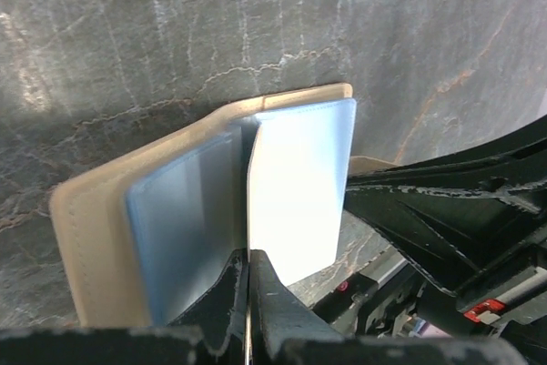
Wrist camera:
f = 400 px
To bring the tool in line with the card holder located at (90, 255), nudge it left.
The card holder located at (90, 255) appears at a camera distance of 13.4 cm.
